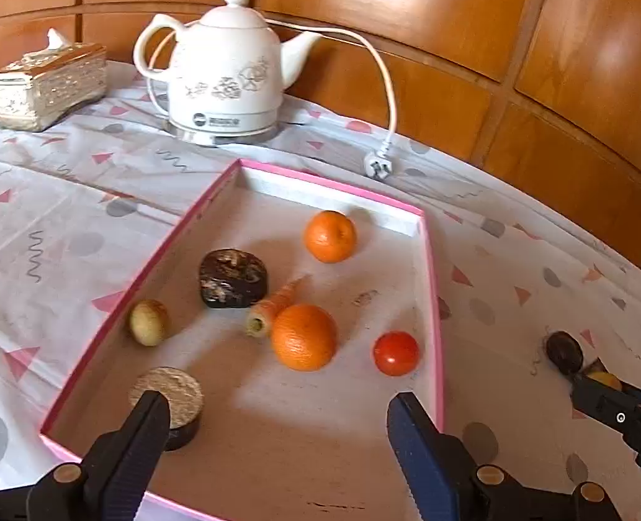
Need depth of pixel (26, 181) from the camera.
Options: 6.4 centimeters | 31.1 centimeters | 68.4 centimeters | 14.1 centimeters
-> 31.1 centimeters
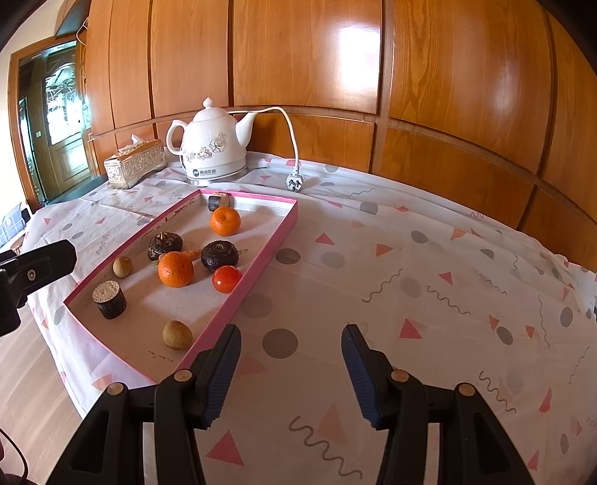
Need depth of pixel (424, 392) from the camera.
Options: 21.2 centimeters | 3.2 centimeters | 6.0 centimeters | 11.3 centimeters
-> 6.0 centimeters
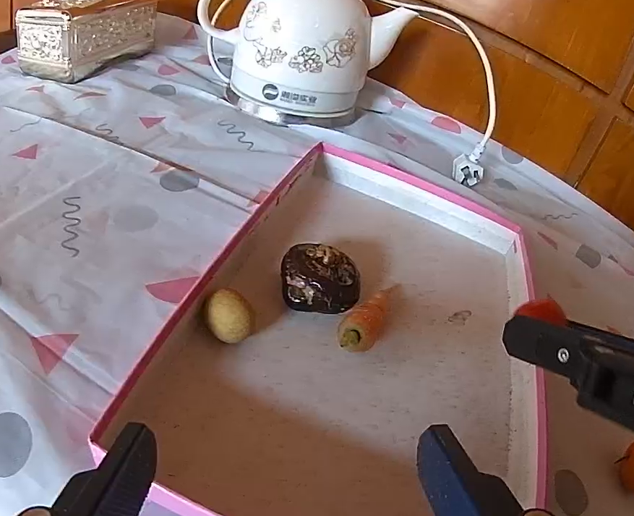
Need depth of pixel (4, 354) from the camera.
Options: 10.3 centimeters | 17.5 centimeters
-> 17.5 centimeters
